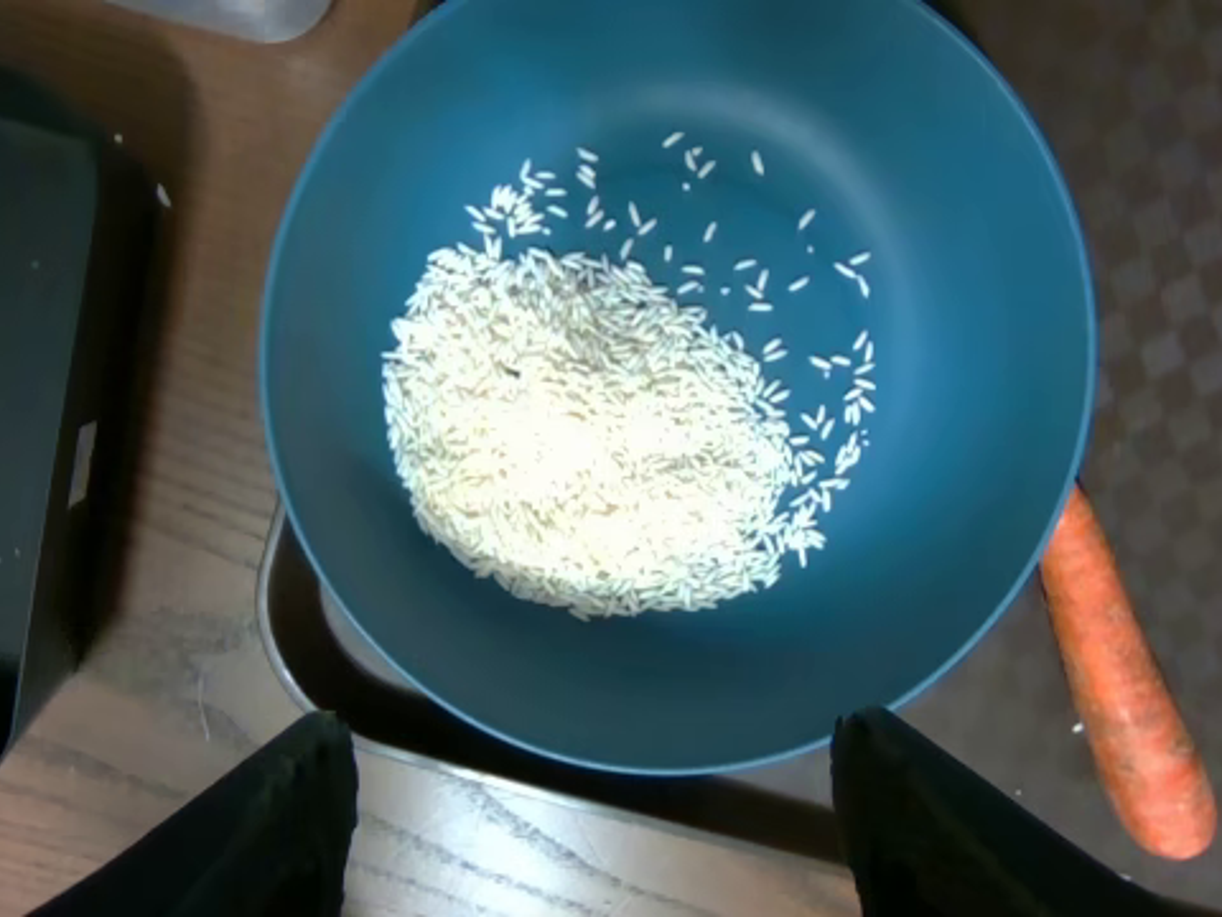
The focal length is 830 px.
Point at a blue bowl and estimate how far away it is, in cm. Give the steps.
Position in the image: (836, 85)
Edge pixels: (263, 387), (1090, 387)
Apparent span = 1090 - 263 = 827 px
Physical span ~ 20.1 cm
Distance from the camera = focal length * physical span / apparent span = 830 * 20.1 / 827 = 20.2 cm
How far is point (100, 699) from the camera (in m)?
0.256
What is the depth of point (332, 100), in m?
0.230
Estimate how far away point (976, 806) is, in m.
0.068
